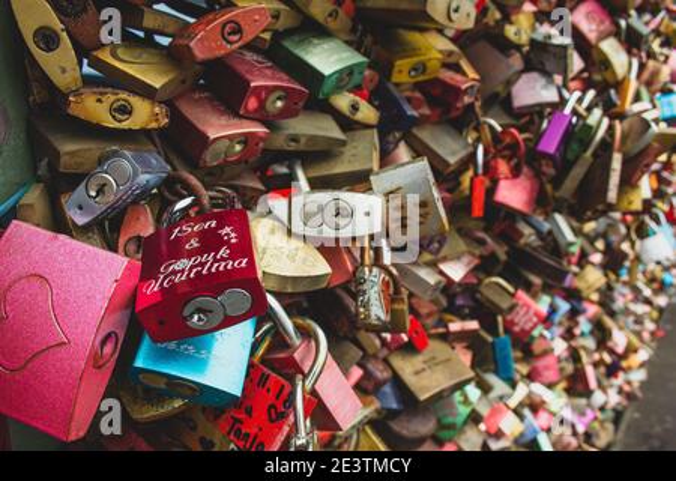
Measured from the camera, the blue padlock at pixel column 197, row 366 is 35.5 centimetres away.
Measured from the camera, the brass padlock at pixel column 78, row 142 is 37.2 centimetres away.
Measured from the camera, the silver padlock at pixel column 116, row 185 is 35.3 centimetres away.
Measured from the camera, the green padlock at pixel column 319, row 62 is 42.6 centimetres away.
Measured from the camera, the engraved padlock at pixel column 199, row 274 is 32.5 centimetres away.
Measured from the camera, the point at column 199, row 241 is 33.2 centimetres away.
